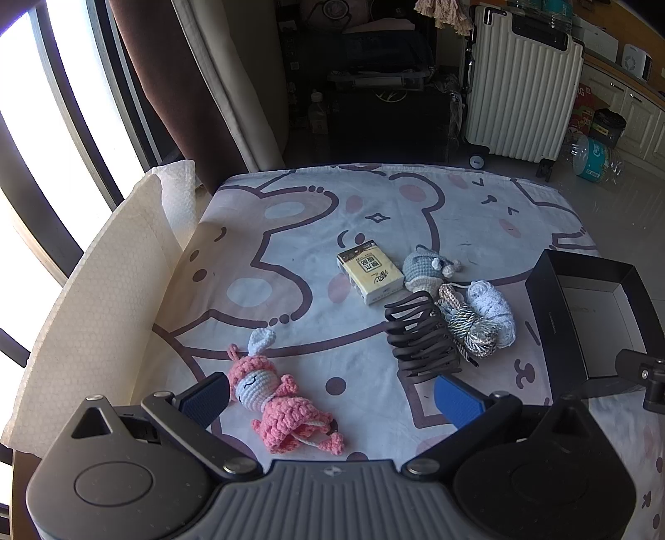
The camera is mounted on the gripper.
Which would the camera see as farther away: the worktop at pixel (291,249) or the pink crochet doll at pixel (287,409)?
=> the worktop
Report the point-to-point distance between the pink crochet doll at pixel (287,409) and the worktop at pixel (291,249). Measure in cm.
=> 24.6 centimetres
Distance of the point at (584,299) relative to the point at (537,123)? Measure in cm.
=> 68.4 centimetres
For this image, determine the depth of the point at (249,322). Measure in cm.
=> 37.2 centimetres
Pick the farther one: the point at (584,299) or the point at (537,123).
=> the point at (537,123)
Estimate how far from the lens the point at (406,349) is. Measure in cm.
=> 28.9 centimetres
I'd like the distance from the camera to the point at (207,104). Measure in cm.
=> 39.2 centimetres
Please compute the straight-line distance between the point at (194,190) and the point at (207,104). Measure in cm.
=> 14.8 centimetres
